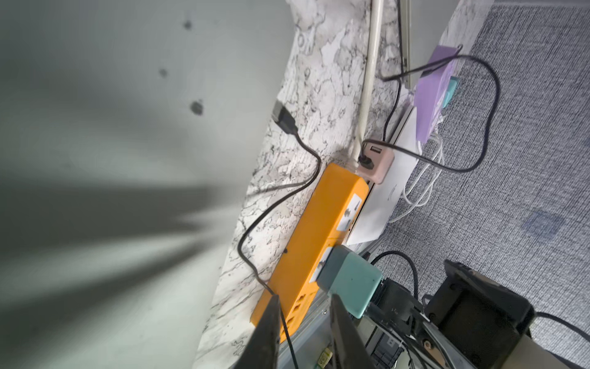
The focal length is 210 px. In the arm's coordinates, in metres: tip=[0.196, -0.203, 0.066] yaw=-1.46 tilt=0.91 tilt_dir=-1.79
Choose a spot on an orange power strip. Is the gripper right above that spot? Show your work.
Orange power strip: pixel (306, 243)
Where the gripper would land: (230, 239)
Gap right in the image ≈ 0.052 m
Gap up in the image ≈ -0.047 m
Image right, in the arm's axes = (cos(yaw), sin(yaw)) = (cos(-1.46), sin(-1.46)) = (0.111, -0.994)
Image up, in the arm's axes = (-sin(yaw), cos(yaw)) = (0.994, 0.111)
Move = gap right × image right + gap up × image up = 0.052 × (0.111, -0.994) + (-0.047) × (0.994, 0.111) = (-0.041, -0.057) m
New position = tip + move = (0.196, -0.203) + (-0.041, -0.057) = (0.155, -0.260) m
Distance to move = √((-0.041)² + (-0.057)²) = 0.070 m
Lined up (within 0.02 m)? 0.070 ≥ 0.02, so no
